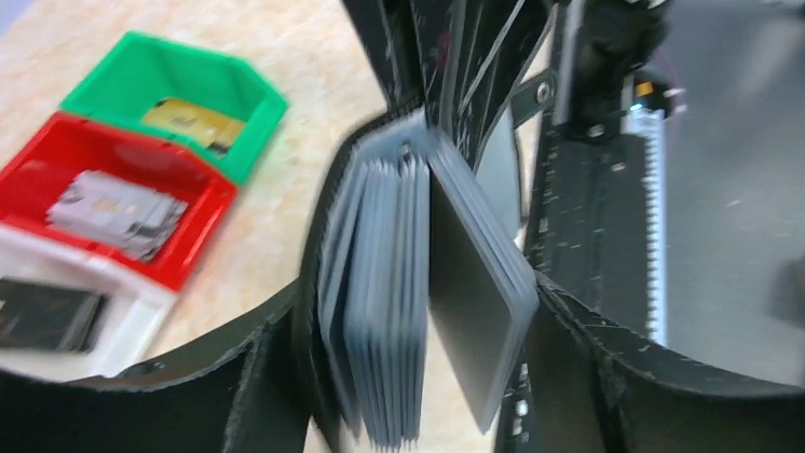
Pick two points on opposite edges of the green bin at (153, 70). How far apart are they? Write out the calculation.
Physical span ~ 18.6 cm
Opposite edges: (100, 62), (270, 135)
Span in the image = sqrt((270 - 100)**2 + (135 - 62)**2) = 185 px
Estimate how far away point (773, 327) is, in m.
0.451
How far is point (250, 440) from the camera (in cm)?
8.4
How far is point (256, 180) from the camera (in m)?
0.511
